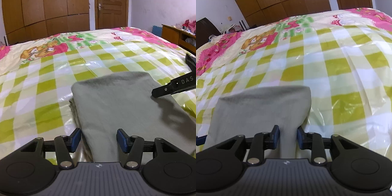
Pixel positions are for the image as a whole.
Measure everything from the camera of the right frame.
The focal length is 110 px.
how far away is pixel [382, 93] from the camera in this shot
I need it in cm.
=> around 15.7cm
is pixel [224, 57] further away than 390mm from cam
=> yes
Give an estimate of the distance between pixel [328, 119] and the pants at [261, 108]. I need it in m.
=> around 0.112m
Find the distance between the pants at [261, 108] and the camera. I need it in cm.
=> around 17.4cm
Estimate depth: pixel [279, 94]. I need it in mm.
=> around 171mm
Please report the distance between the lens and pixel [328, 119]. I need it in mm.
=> around 177mm
